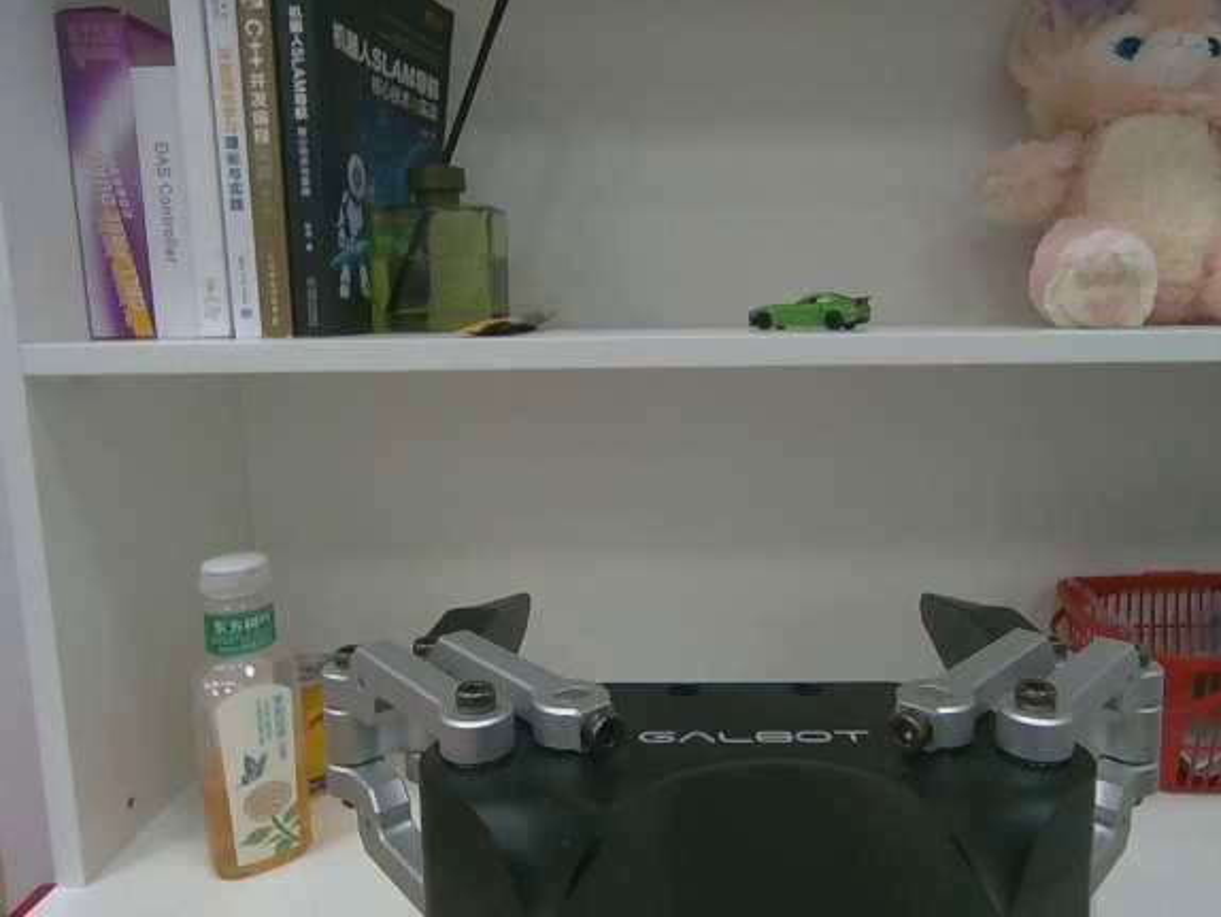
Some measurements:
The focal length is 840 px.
In camera coordinates, the tea bottle has a depth of 523 millimeters.
Measured along its longest side, the tea bottle is about 208 millimeters.
